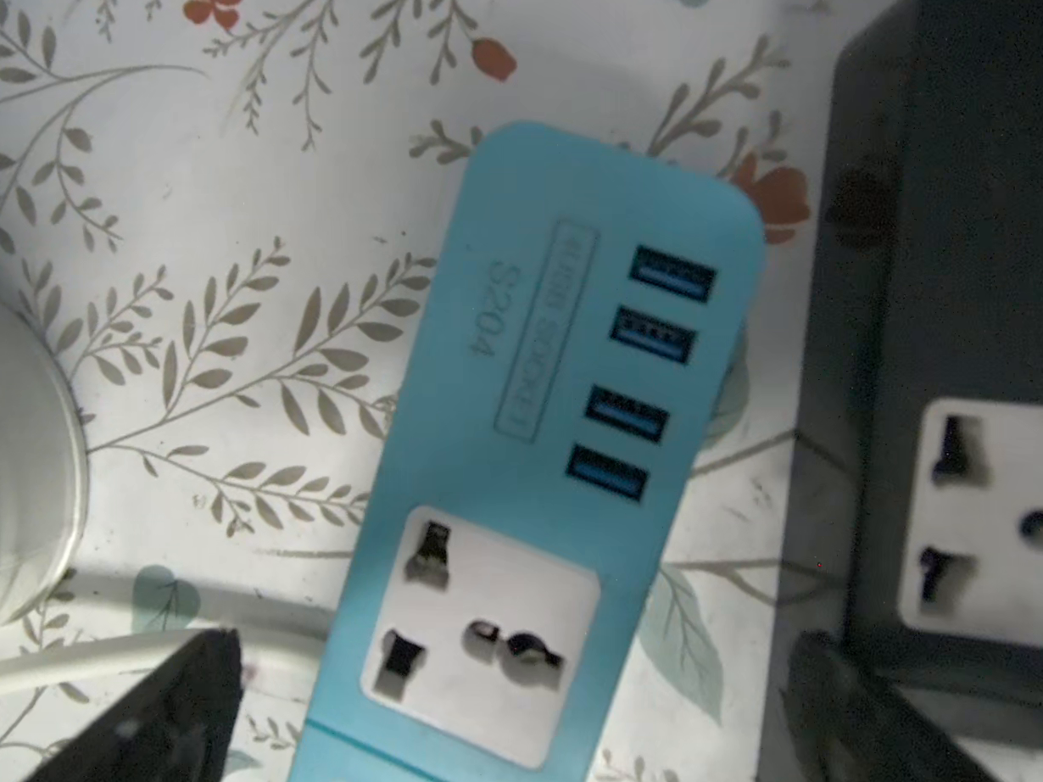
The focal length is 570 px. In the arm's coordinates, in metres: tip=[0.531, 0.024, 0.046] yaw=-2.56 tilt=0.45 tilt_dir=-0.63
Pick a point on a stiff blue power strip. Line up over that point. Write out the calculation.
Stiff blue power strip: at (525, 415)
Going straight down, the gripper lands at: (523, 665)
Offset right in the image ~ 0.000 m
Offset up in the image ~ 0.040 m
Image right, in the arm's axes = (cos(yaw), sin(yaw)) = (cos(-2.56), sin(-2.56)) = (-0.836, -0.549)
Image up, in the arm's axes = (-sin(yaw), cos(yaw)) = (0.549, -0.836)
Move = offset right * image right + offset up * image up = 0.000 * (-0.836, -0.549) + 0.040 * (0.549, -0.836) = (0.022, -0.033) m
New position = tip + move = (0.531, 0.024) + (0.022, -0.033) = (0.553, -0.009) m
Length of the move = sqrt(0.022**2 + (-0.033)**2) = 0.040 m
Lined up before moving (within 0.02 m)? 0.040 >= 0.02, so no
